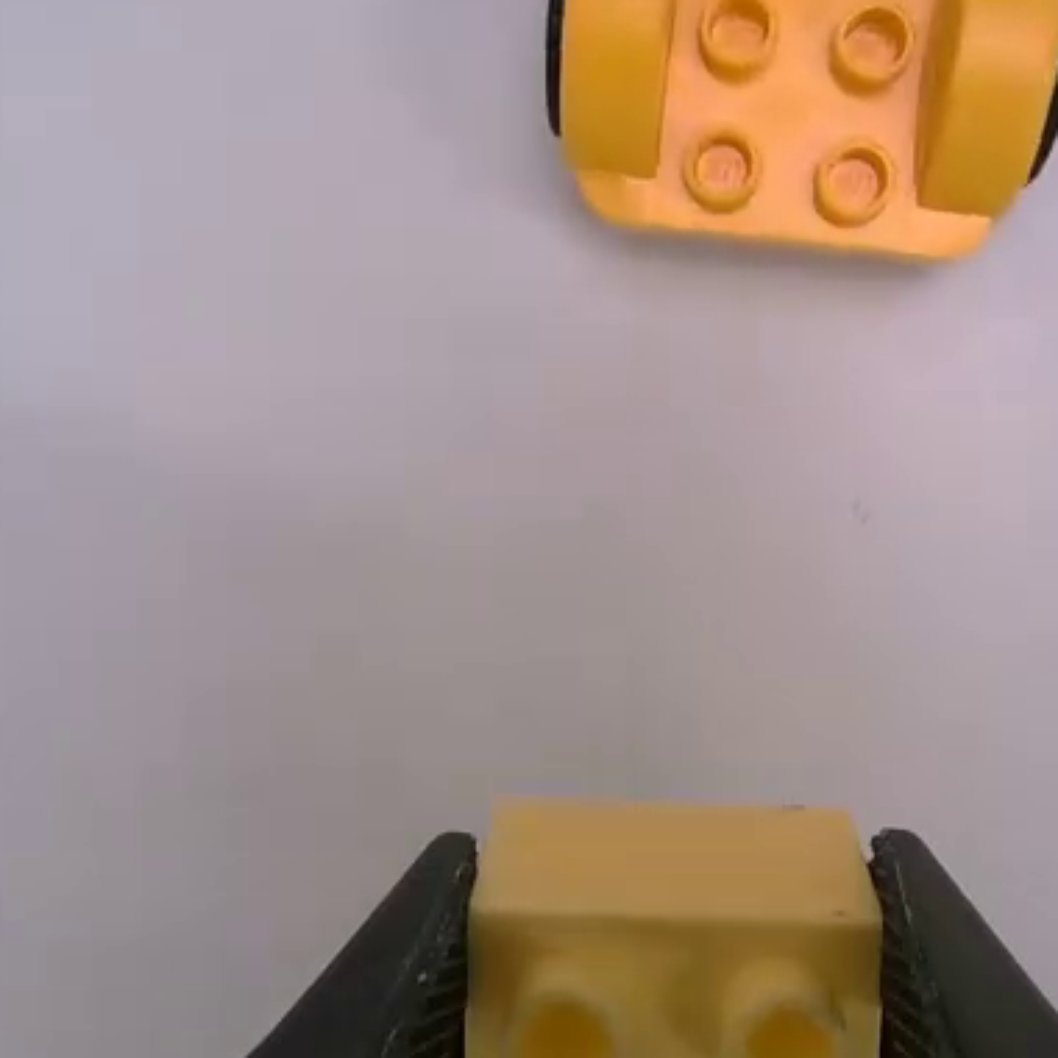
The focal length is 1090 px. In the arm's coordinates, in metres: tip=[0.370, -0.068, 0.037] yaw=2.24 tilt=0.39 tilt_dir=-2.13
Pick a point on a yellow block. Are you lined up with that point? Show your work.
Yellow block: at (675, 975)
Where the gripper would land: (655, 900)
Gap right in the image ≈ 0.002 m
Gap up in the image ≈ 0.000 m
Image right, in the arm's axes = (cos(yaw), sin(yaw)) = (cos(2.24), sin(2.24)) = (-0.620, 0.784)
Image up, in the arm's axes = (-sin(yaw), cos(yaw)) = (-0.784, -0.620)
Move = gap right × image right + gap up × image up = 0.002 × (-0.620, 0.784) + 0.000 × (-0.784, -0.620) = (-0.001, 0.002) m
Target = tip + move = (0.370, -0.068) + (-0.001, 0.002) = (0.369, -0.066) m
Distance to move = √((-0.001)² + 0.002²) = 0.002 m
Lined up (within 0.02 m)? 0.002 < 0.02, so yes
